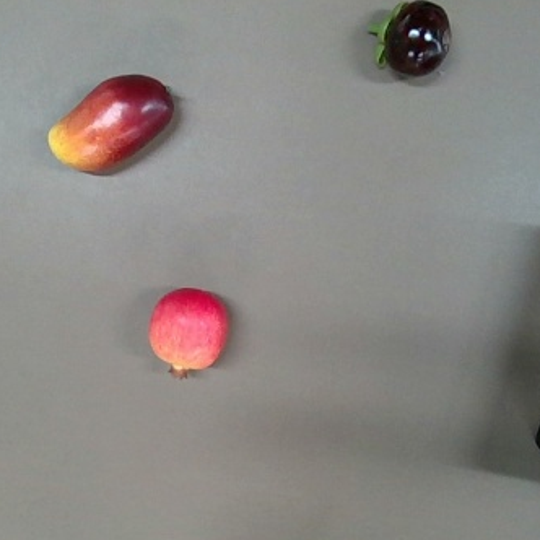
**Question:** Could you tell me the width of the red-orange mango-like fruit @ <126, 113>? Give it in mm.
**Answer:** 68 mm

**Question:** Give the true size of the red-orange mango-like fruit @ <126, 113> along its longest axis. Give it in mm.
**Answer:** 115 mm

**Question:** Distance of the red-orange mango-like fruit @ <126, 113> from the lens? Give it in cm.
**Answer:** 56.5 cm

